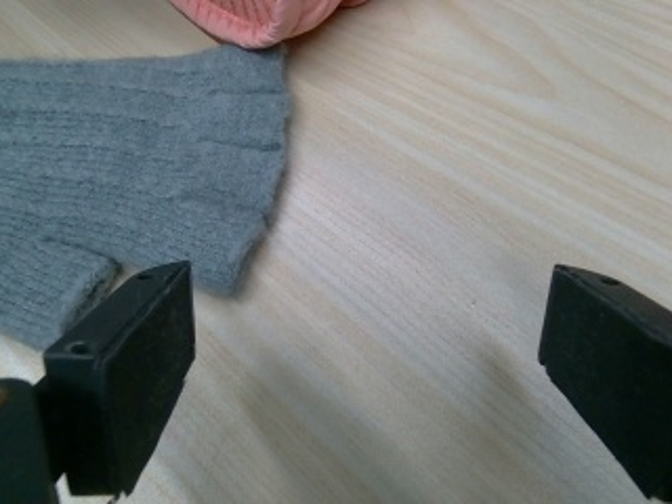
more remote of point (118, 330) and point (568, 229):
Point (568, 229).
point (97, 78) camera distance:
5.9 inches.
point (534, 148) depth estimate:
5.7 inches.
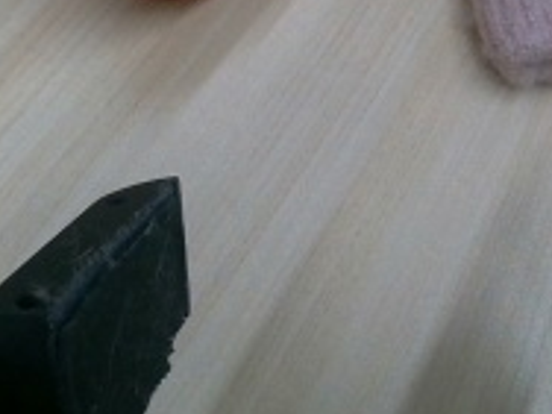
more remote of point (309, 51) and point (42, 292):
Point (309, 51).
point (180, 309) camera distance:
3.7 inches.
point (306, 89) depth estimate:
6.1 inches.
